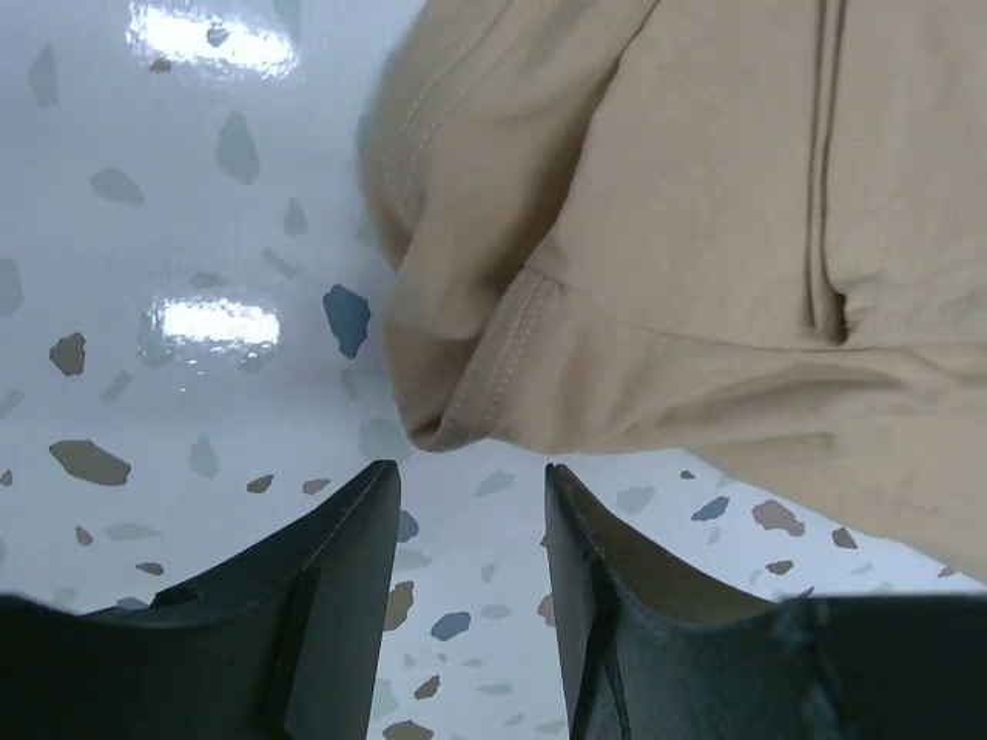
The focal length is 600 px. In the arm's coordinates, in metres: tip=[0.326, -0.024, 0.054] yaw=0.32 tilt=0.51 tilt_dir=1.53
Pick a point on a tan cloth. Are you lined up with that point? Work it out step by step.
Tan cloth: at (676, 222)
Spot straight below the gripper: (458, 437)
Offset right in the image ≈ 0.071 m
Offset up in the image ≈ 0.055 m
Image right, in the arm's axes = (cos(yaw), sin(yaw)) = (cos(0.32), sin(0.32)) = (0.949, 0.315)
Image up, in the arm's axes = (-sin(yaw), cos(yaw)) = (-0.315, 0.949)
Move = offset right × image right + offset up × image up = 0.071 × (0.949, 0.315) + 0.055 × (-0.315, 0.949) = (0.050, 0.075) m
Target = tip + move = (0.326, -0.024) + (0.050, 0.075) = (0.376, 0.051) m
Distance to move = √(0.050² + 0.075²) = 0.090 m
Lined up (within 0.02 m)? 0.090 ≥ 0.02, so no
